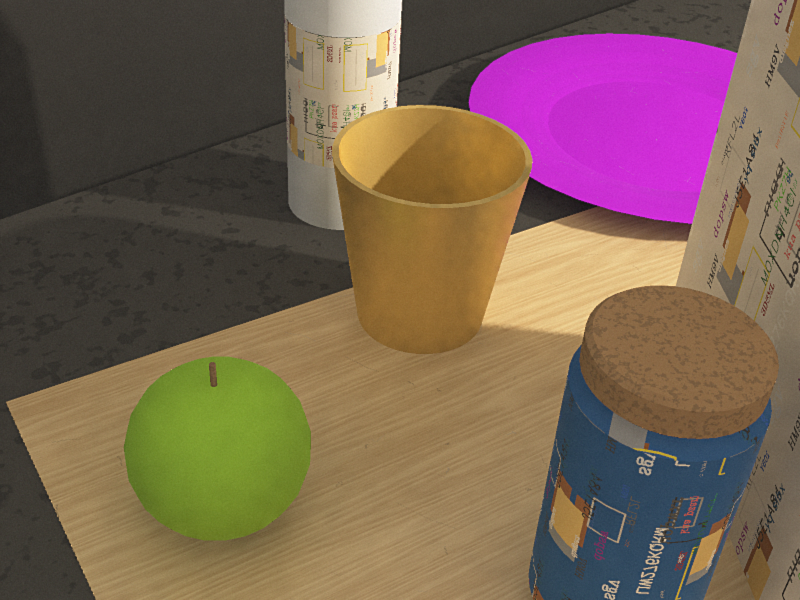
pixel (565, 486) distance from viewpoint:
34.6 centimetres
the plate @ (613, 116) distance from viewpoint:
69.9 centimetres
pixel (701, 453) distance from viewpoint:
31.1 centimetres
pixel (38, 267) distance from viewpoint:
54.9 centimetres
pixel (609, 116) distance from viewpoint:
69.9 centimetres
the cup @ (425, 247) distance from viewpoint:
45.6 centimetres
the jar @ (652, 447) depth value:
31.2 centimetres
camera depth of pixel (579, 495):
34.0 centimetres
